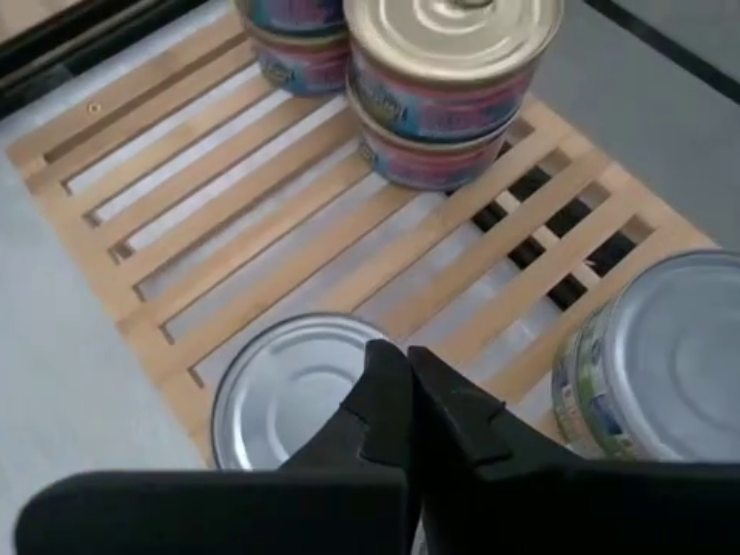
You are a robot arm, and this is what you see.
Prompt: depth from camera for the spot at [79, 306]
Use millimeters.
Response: 423 millimeters

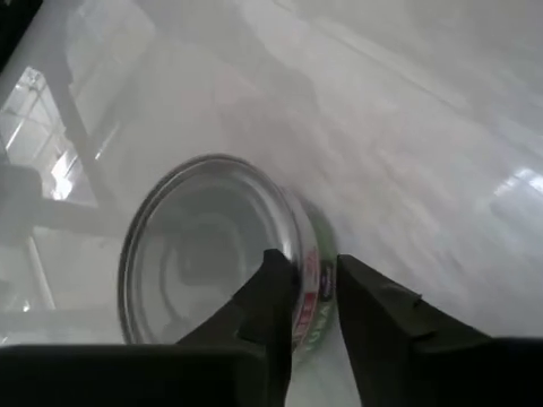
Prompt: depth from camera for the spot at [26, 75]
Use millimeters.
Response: 355 millimeters

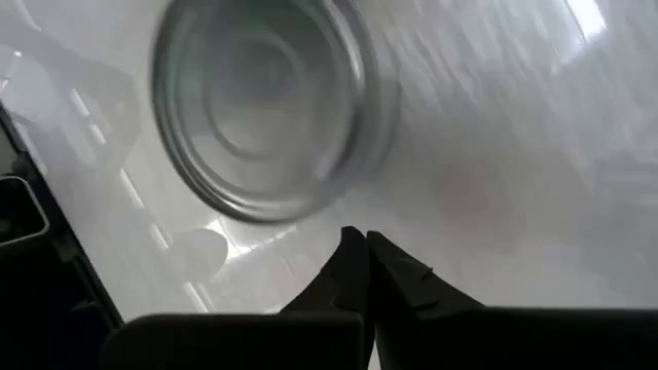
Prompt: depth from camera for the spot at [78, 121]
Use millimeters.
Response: 206 millimeters

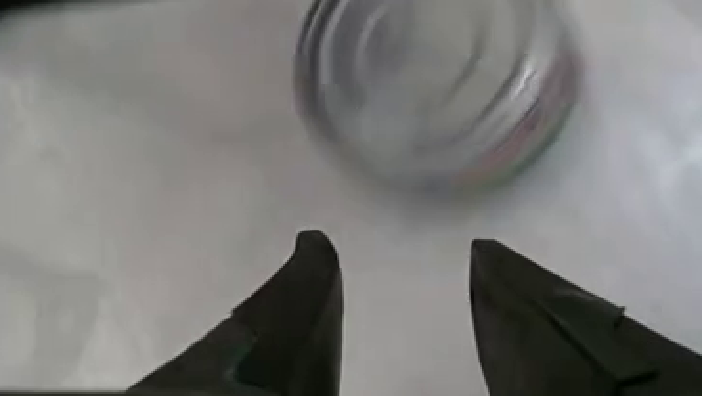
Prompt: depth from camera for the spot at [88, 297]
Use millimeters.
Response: 282 millimeters

